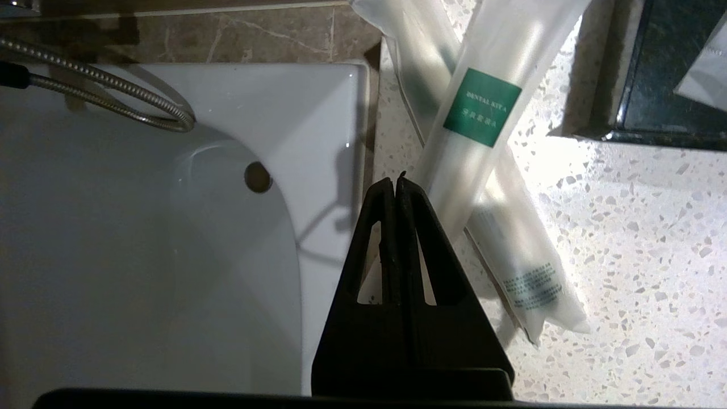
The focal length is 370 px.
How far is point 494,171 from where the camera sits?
0.19 meters

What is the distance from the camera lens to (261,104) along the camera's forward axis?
0.49m

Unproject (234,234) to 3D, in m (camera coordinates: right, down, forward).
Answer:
(-0.365, 0.071, 1.067)

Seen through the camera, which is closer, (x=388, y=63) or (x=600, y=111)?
(x=600, y=111)

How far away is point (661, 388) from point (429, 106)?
7.40 inches

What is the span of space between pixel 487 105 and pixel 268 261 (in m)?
0.91

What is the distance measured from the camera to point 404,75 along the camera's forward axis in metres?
0.20

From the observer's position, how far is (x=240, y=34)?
0.53 metres

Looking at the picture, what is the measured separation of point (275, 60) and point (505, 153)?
413 millimetres

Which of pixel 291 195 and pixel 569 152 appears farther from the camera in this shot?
pixel 291 195

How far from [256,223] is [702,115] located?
993 millimetres

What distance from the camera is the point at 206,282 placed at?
1051 mm

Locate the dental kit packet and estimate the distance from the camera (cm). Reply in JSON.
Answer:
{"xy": [482, 107], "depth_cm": 17.0}

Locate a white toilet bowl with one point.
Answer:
(170, 227)

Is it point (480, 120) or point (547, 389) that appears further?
point (547, 389)

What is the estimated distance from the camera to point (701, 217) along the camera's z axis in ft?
0.56

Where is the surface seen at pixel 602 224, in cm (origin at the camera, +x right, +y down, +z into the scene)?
(12.1, 0.7, 18.4)

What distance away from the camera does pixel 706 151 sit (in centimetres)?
16.0

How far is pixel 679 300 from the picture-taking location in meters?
0.18
